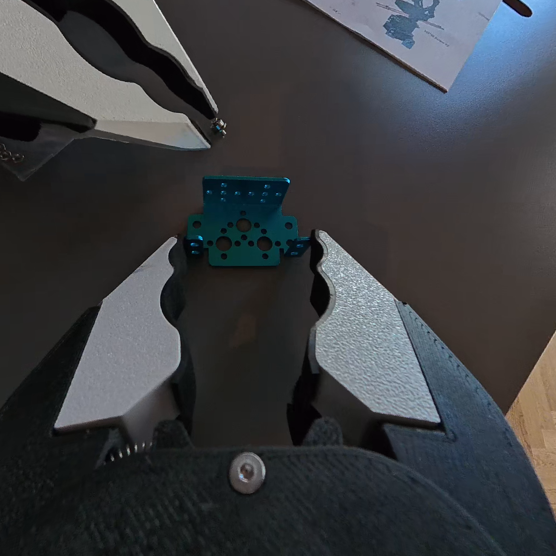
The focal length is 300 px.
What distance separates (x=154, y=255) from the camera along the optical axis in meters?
0.111

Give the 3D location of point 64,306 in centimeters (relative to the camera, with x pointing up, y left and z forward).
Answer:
(-1.2, 9.8, 13.0)

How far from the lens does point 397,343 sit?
0.083 metres

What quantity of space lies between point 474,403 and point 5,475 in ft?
0.300

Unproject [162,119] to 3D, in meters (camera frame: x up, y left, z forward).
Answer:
(0.071, 0.052, 0.128)

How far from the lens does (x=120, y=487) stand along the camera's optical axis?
4.8 centimetres

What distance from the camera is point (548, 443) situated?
136.1 centimetres

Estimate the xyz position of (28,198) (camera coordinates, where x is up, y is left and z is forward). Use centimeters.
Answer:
(4.0, 12.4, 13.7)

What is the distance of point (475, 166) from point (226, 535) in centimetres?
24.5

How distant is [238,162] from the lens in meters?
0.171

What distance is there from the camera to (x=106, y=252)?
0.460 ft

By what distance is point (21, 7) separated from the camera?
8.4cm

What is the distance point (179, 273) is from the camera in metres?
0.125

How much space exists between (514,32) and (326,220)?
0.266 metres

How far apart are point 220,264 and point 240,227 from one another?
2.4cm

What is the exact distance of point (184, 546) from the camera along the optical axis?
0.044m

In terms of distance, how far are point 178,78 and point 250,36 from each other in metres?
0.101

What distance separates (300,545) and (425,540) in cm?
1.8
